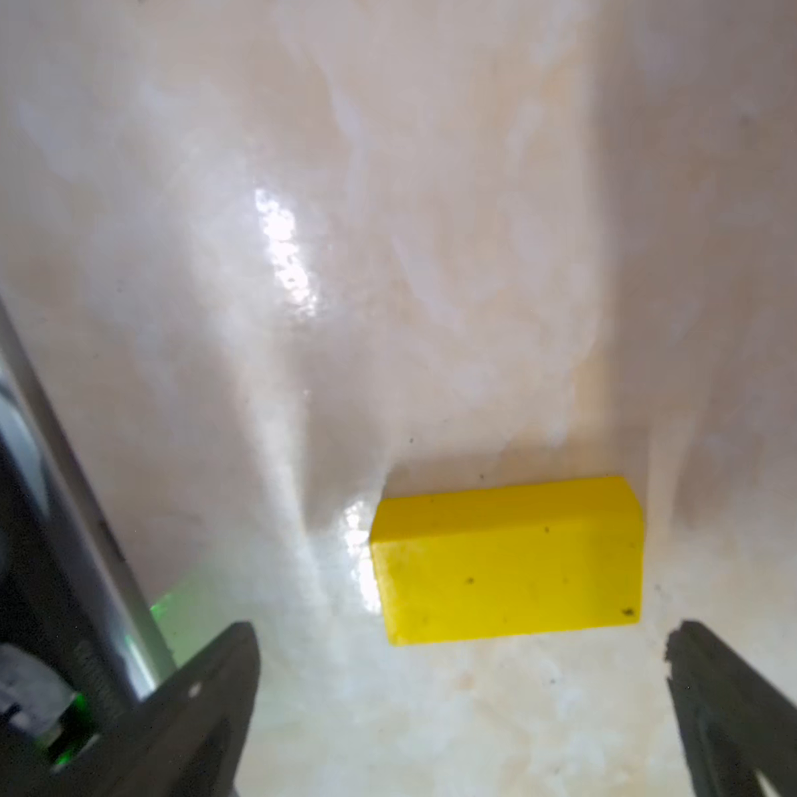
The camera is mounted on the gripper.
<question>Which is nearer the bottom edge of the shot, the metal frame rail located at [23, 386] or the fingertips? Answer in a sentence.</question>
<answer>The fingertips are closer to the bottom edge than the metal frame rail located at [23, 386].</answer>
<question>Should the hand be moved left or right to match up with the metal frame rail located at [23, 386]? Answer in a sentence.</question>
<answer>The metal frame rail located at [23, 386] lies to the gripper's left.</answer>
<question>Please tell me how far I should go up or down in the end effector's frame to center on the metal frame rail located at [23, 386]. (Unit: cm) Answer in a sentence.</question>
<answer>The TCP, moving up or down in the gripper's frame to center on the metal frame rail located at [23, 386], needs to go 4.3 centimetres up.</answer>
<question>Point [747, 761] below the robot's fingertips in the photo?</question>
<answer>Yes.</answer>
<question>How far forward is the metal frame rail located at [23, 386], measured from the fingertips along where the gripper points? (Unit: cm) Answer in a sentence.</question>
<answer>Moving straight along its axis, the tool tip reaches the level of the metal frame rail located at [23, 386] after 3.1 centimetres.</answer>
